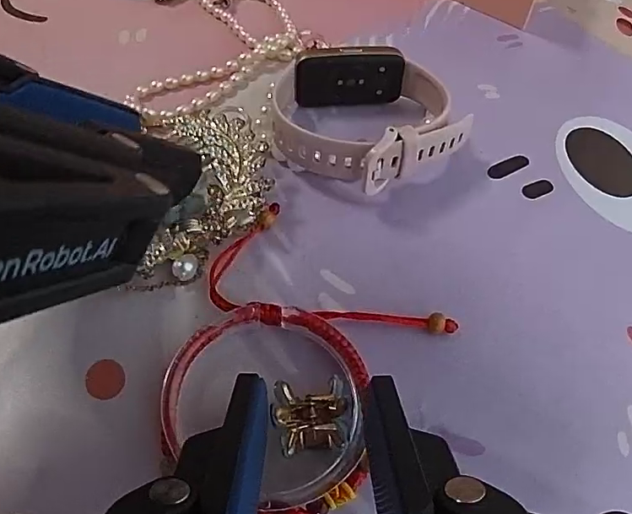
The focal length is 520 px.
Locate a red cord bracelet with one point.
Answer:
(264, 327)

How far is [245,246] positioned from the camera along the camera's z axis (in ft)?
0.552

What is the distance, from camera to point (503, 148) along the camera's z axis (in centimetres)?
20.1

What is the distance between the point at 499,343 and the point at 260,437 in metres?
0.088

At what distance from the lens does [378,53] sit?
0.615 feet

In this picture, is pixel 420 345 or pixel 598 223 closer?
pixel 420 345

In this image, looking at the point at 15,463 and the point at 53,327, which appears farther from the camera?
the point at 53,327

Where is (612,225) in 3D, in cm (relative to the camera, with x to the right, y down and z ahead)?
(12.0, -1.3, 18.5)

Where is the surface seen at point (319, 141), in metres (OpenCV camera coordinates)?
(0.001, -0.037, 0.165)

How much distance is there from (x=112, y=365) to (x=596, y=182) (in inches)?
7.80

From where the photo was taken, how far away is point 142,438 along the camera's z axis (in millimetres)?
134

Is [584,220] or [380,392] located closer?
[380,392]

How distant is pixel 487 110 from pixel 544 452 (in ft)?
0.473

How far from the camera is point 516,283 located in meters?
0.168

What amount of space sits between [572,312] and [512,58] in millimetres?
141

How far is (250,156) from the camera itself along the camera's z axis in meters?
0.177

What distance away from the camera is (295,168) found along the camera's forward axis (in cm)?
18.6

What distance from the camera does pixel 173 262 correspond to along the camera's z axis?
0.523 ft

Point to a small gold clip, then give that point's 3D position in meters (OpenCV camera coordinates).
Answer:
(308, 418), at (-0.002, 0.042, 0.132)
